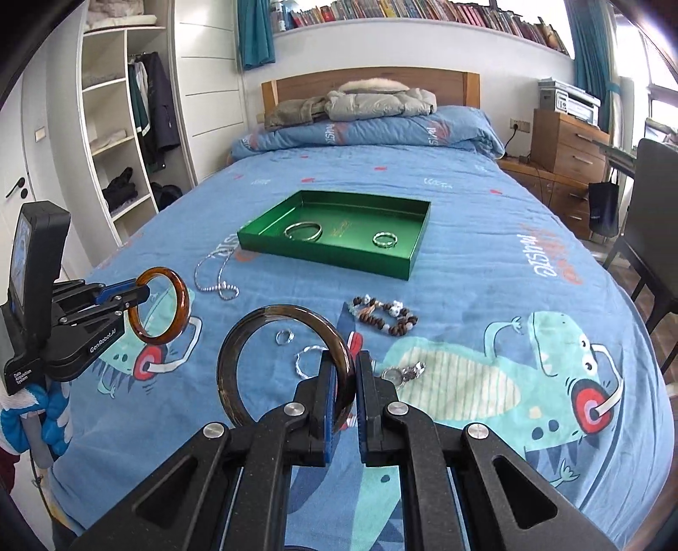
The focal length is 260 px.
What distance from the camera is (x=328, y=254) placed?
37.2 centimetres

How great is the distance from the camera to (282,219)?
20.66 inches

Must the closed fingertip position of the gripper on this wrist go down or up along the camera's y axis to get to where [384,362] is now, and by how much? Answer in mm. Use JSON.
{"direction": "down", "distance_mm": 37}

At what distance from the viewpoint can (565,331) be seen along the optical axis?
241 mm

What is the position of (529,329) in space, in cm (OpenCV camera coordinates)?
(22.2, 4.8, 25.5)

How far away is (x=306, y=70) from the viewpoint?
1400mm

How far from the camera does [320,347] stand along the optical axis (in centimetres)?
27.0

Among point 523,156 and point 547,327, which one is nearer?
point 547,327

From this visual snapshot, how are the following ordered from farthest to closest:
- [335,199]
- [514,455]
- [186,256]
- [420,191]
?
[420,191] → [335,199] → [186,256] → [514,455]

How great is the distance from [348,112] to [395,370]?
1.354 metres

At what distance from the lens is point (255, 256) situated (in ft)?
1.388

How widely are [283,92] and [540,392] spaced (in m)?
2.143

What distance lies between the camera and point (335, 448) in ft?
0.635

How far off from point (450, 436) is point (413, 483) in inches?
1.00

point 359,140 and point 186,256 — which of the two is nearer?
point 186,256

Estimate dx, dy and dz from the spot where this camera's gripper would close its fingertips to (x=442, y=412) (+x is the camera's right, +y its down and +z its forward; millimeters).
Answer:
(87, 75, 77)

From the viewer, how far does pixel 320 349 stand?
0.271 m

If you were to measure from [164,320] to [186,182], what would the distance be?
153.1cm

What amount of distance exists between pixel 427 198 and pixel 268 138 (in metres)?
1.156

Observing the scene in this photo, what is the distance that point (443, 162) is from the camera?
2.989 ft

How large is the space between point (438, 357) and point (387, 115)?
1348 millimetres

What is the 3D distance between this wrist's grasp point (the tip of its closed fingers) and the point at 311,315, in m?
0.030

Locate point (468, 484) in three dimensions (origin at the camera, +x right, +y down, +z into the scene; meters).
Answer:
(0.031, 0.049, 0.046)

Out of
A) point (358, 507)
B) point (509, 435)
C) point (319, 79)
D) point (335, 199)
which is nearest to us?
point (358, 507)

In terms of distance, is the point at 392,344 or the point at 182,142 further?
the point at 182,142

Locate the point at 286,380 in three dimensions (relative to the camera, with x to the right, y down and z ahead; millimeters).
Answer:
(-59, 92, 247)

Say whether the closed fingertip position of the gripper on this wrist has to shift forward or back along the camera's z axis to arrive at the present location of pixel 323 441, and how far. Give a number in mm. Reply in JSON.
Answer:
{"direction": "back", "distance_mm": 65}
